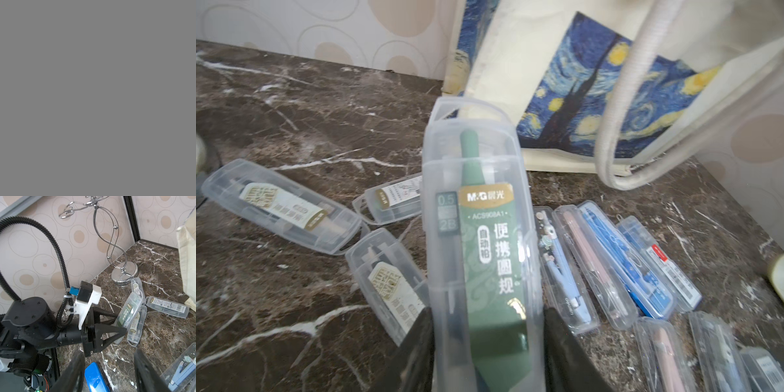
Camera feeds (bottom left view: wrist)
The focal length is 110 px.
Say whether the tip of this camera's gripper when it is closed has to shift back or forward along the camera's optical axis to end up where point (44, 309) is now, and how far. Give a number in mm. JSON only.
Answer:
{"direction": "forward", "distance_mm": 107}

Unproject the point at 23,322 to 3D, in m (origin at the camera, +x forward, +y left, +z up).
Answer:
(0.188, 0.116, -0.043)

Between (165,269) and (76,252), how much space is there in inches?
18.01

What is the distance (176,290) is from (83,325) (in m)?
0.360

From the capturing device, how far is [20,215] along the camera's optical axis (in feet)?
1.514

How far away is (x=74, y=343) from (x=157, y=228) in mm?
635

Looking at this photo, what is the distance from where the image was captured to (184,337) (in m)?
0.296

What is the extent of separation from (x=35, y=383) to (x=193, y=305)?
62.3cm

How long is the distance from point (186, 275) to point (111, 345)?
30.6 cm

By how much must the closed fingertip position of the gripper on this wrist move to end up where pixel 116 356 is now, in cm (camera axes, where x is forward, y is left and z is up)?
(26.8, -5.4, -14.5)

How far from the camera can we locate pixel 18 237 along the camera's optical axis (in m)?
0.493

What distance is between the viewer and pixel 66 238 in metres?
0.568

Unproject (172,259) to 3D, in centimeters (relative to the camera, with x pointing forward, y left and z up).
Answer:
(46.7, -33.9, 14.6)

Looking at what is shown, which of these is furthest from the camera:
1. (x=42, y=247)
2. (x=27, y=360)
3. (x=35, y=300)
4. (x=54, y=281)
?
(x=54, y=281)

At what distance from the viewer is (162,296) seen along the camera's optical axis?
0.395 meters

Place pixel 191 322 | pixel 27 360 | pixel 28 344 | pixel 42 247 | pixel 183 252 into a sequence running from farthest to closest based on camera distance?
pixel 42 247
pixel 27 360
pixel 191 322
pixel 28 344
pixel 183 252

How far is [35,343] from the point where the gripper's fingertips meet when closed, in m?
0.184

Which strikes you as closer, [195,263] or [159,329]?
[195,263]

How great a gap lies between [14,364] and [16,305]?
24.9 centimetres

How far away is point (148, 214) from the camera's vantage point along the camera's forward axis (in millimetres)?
547

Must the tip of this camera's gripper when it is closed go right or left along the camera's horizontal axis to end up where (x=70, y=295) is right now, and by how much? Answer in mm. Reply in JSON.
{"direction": "left", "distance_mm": 63}

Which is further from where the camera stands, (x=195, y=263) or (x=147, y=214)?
(x=147, y=214)

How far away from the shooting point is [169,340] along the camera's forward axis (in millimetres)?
311

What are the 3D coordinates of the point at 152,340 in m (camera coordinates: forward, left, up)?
(0.334, -0.176, -0.137)

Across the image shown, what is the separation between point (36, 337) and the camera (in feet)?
0.688

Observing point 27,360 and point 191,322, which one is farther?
point 27,360

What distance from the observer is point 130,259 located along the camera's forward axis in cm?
61.1
